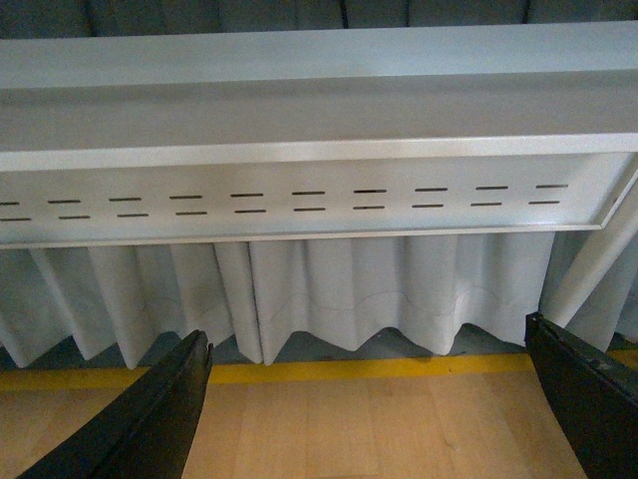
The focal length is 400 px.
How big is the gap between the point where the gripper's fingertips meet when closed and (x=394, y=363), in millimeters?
749

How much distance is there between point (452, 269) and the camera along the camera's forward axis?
0.706 meters

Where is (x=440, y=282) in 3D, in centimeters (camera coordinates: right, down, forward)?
(21.6, 6.9, 71.1)

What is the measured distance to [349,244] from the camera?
0.672 meters

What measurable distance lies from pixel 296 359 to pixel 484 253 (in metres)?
0.426

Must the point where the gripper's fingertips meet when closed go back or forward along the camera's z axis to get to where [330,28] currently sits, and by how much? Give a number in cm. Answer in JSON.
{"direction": "forward", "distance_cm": 42.1}

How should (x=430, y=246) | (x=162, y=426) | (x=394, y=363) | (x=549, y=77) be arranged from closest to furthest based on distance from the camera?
1. (x=162, y=426)
2. (x=549, y=77)
3. (x=430, y=246)
4. (x=394, y=363)

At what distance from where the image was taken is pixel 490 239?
713mm

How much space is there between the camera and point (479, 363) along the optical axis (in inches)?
31.05

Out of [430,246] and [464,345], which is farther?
[464,345]

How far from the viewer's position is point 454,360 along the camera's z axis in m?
0.799

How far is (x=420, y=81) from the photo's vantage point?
0.524 meters

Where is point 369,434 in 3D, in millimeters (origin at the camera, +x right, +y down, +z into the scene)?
(86, 328, 682)

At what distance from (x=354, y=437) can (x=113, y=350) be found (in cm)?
53.3

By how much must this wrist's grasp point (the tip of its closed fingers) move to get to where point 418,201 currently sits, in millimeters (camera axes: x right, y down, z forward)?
(126, -81, 439)

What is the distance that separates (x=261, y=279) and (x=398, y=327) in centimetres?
27.8

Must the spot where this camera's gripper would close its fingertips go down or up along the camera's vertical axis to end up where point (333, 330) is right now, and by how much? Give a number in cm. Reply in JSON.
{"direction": "down", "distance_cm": 13.6}

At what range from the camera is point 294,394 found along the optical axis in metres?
0.754

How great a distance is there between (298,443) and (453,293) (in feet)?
1.234

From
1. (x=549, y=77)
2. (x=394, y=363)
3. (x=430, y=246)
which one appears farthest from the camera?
(x=394, y=363)

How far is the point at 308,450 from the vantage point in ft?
2.171

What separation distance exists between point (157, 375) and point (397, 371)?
2.507 ft

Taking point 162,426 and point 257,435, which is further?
point 257,435

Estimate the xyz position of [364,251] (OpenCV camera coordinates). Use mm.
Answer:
(81, 14, 719)

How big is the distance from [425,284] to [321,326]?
0.205 m

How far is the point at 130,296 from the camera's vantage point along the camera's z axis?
0.718 m

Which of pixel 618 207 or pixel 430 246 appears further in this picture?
pixel 430 246
